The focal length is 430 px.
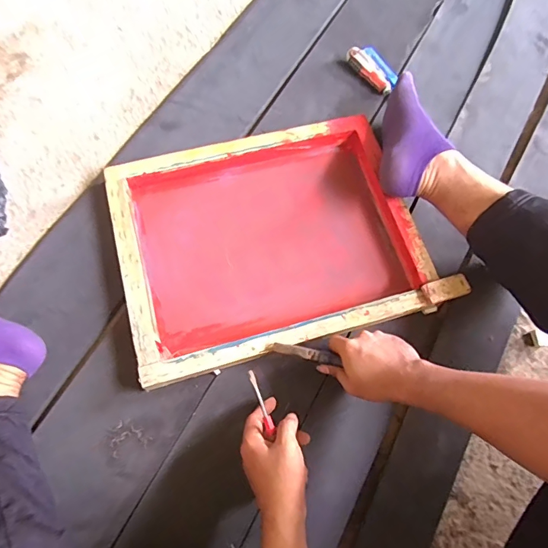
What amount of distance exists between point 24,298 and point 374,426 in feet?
1.767

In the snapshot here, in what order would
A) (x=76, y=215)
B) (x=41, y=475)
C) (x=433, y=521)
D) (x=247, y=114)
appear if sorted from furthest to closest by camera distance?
(x=247, y=114) → (x=76, y=215) → (x=433, y=521) → (x=41, y=475)

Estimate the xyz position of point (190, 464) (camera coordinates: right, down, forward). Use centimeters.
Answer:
(-11.1, 25.3, 56.6)

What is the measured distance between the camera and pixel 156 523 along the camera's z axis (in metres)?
0.525

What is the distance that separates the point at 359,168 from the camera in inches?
28.62

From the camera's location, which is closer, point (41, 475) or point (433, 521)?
point (41, 475)

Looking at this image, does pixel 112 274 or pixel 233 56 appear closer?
pixel 112 274

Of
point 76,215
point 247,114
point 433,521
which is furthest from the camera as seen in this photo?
point 247,114

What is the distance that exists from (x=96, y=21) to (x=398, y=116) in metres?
0.614

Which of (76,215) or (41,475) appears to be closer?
(41,475)

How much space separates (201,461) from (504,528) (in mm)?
414

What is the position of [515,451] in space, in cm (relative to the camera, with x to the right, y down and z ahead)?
(22.7, 16.7, 40.1)

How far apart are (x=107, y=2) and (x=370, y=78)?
54.6 centimetres

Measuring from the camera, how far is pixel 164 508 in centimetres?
53.7

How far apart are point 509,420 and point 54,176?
2.414 feet

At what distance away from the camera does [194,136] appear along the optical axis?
0.743 metres

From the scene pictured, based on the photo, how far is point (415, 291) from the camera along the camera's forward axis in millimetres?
629

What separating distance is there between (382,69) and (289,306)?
495mm

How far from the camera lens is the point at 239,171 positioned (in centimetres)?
72.2

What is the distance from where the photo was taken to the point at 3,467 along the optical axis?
1.573ft

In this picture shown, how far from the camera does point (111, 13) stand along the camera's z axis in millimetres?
846

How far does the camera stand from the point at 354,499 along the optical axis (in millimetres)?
567

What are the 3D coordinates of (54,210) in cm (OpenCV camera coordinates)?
(-36.0, -10.4, 70.3)
